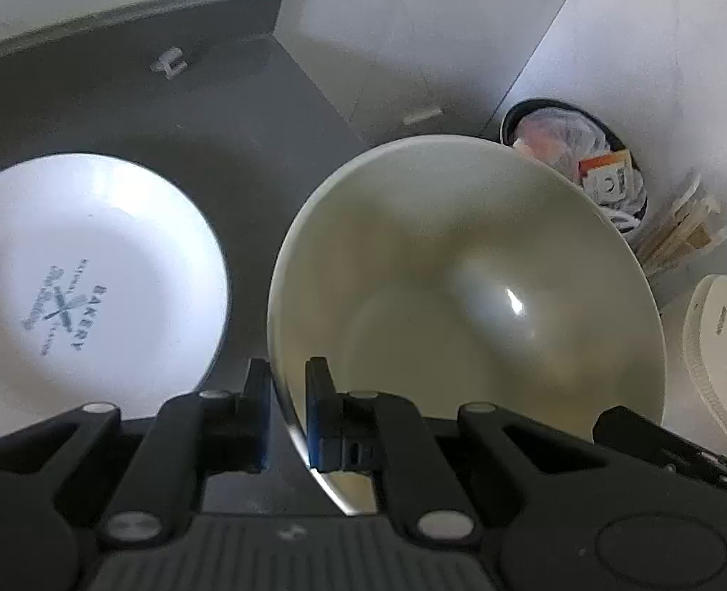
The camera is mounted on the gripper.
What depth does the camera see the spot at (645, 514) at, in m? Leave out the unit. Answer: 0.062
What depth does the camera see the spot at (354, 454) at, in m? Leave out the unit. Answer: 0.109
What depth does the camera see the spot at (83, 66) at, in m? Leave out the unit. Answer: 0.319
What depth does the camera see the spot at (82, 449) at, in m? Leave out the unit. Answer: 0.073
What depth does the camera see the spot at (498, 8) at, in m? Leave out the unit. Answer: 0.627
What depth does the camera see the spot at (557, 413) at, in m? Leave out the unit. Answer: 0.206
